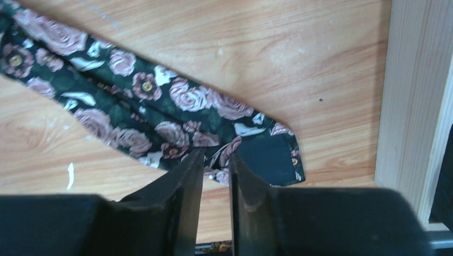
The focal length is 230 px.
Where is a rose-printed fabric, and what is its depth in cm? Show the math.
Position in the image: (157, 116)
Endpoints: (123, 152), (163, 66)
Size in the image = sqrt((163 - 123)^2 + (152 - 66)^2) = 95 px
Real size ≈ 7.8 cm
Distance from the camera = focal length * real size / size in the image = 230 * 7.8 / 95 = 18.9 cm
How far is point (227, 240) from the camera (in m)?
0.26
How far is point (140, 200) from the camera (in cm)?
6.9
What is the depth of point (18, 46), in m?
0.16
